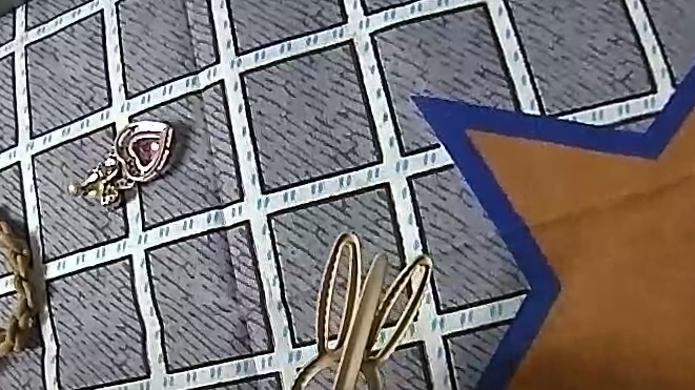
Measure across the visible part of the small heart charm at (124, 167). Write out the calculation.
True size ≈ 3.2 cm
Opposite edges: (94, 201), (166, 123)
Size in pixels = √((166 - 94)² + (201 - 123)²) = 106 px
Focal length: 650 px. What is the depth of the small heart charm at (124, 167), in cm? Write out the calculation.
Distance = focal length × true size / size in pixels = 650 × 3.2 / 106 = 19.6 cm
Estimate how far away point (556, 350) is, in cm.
15.3
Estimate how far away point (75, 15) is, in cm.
20.0
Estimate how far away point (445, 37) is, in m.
0.166
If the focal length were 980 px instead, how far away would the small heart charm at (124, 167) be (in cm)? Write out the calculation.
Distance = focal length × true size / size in pixels = 980 × 3.2 / 106 = 29.6 cm
